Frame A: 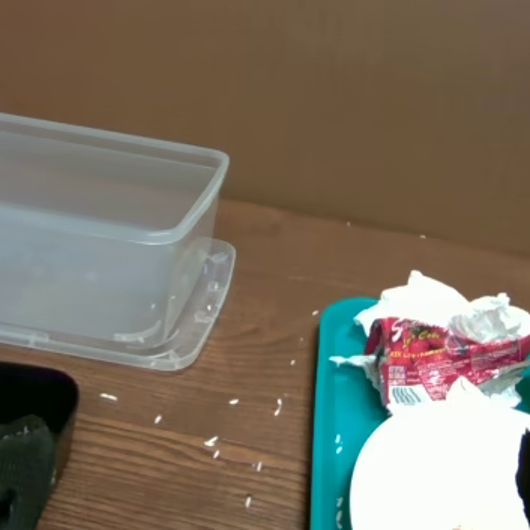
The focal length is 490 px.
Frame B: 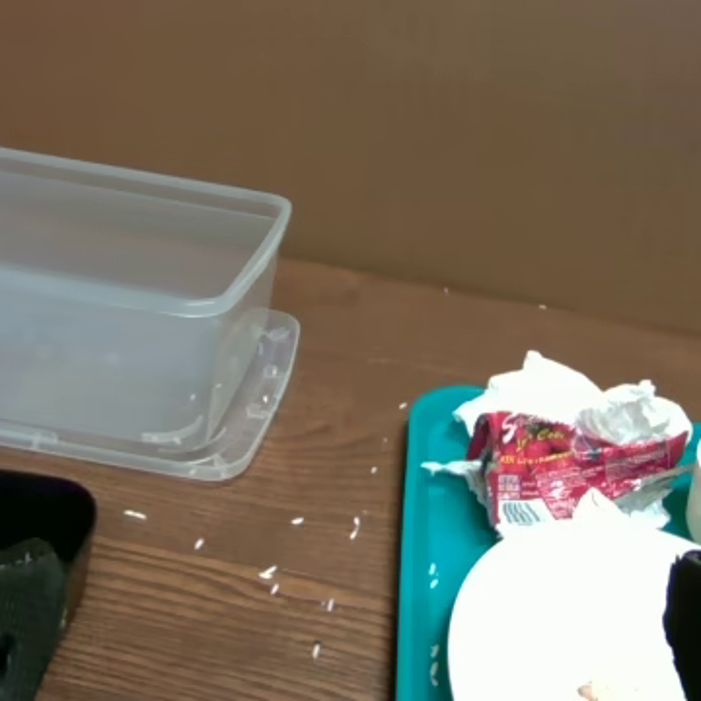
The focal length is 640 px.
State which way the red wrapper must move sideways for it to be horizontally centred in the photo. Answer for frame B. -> left
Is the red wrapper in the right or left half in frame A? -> right
